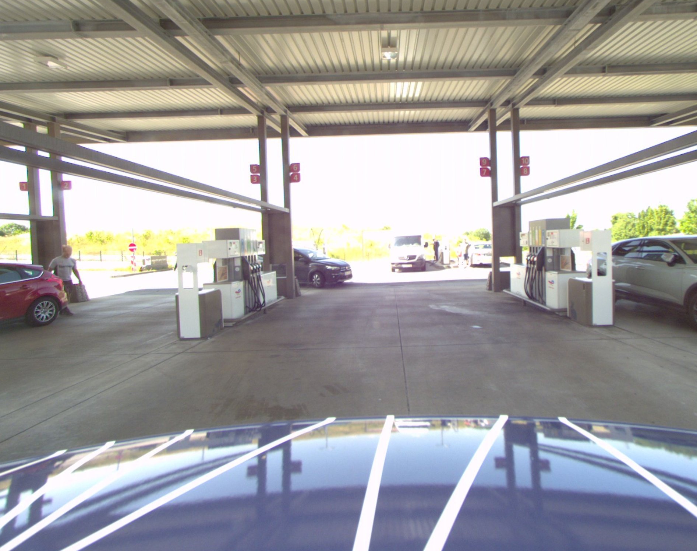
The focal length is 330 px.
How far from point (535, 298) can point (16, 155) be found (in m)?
8.29

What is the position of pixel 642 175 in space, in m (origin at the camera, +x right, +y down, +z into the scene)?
(4.33, -1.45, 4.30)

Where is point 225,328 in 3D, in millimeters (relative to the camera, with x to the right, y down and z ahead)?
(-2282, 971, 6841)

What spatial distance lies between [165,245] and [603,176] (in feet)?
185

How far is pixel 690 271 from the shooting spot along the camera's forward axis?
15.4 ft

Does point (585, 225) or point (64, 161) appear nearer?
point (64, 161)

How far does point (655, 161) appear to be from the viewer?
10.9 ft

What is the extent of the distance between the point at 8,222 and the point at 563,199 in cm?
1390

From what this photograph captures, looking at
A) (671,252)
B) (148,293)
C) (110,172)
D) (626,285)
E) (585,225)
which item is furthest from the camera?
(585,225)

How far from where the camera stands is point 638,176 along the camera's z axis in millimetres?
4364

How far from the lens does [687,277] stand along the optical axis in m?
4.73

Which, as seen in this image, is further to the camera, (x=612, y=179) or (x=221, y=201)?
(x=221, y=201)

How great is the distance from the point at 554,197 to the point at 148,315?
419 inches

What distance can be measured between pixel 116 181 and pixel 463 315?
21.5 ft

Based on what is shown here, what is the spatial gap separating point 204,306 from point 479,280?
11.1 meters

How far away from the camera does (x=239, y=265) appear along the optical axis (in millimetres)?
7375

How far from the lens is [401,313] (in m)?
8.17

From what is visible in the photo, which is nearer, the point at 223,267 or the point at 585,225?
the point at 223,267

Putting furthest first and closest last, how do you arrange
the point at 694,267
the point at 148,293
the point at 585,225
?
1. the point at 585,225
2. the point at 148,293
3. the point at 694,267

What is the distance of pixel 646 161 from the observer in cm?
342

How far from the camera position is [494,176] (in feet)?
30.5

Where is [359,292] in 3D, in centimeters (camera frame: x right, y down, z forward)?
(48, 60, 1218)

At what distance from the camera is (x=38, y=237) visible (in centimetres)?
6008
